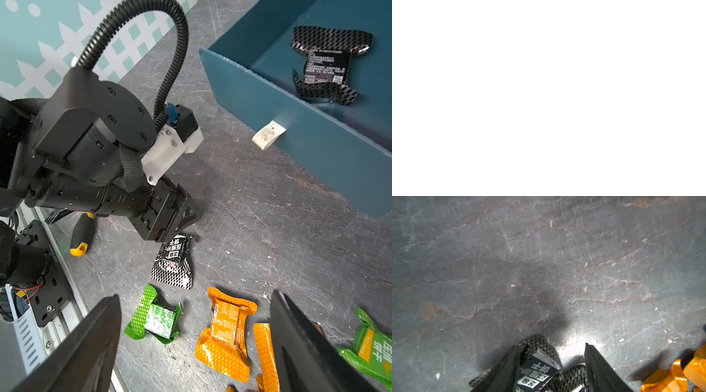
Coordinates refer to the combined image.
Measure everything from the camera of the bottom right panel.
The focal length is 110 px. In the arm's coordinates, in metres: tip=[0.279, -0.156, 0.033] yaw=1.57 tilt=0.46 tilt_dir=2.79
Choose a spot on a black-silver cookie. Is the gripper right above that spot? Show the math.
Black-silver cookie: at (537, 367)
Where the gripper would land: (548, 346)
Offset right in the picture ≈ -0.011 m
Offset up in the picture ≈ -0.012 m
Picture right, in the arm's axes = (cos(yaw), sin(yaw)) = (cos(1.57), sin(1.57)) = (0.001, 1.000)
Picture up, in the arm's axes = (-sin(yaw), cos(yaw)) = (-1.000, 0.001)
Move = offset right × picture right + offset up × picture up = -0.011 × (0.001, 1.000) + (-0.012) × (-1.000, 0.001) = (0.012, -0.011) m
New position = tip + move = (0.279, -0.156) + (0.012, -0.011) = (0.291, -0.167) m
Distance to move = √(0.012² + (-0.011)²) = 0.016 m
Lined up (within 0.02 m)? 0.016 < 0.02, so yes
